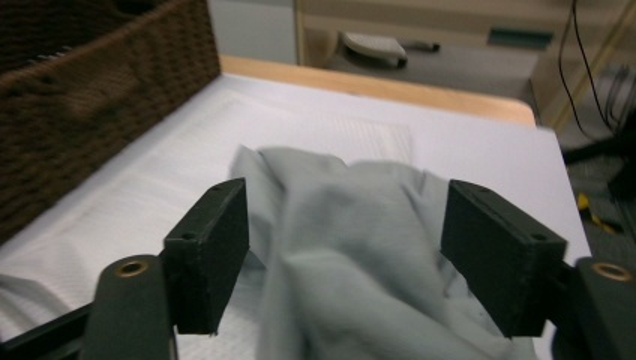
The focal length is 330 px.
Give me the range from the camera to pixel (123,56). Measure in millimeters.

Approx. 325 millimeters

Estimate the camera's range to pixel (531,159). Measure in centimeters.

Approx. 34.0 centimeters

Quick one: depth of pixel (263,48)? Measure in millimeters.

Approx. 1561 millimeters

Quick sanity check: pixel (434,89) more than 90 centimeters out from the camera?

No

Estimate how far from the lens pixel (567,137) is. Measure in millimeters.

Approx. 1313 millimeters

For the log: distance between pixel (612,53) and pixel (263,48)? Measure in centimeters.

Approx. 135.6 centimeters

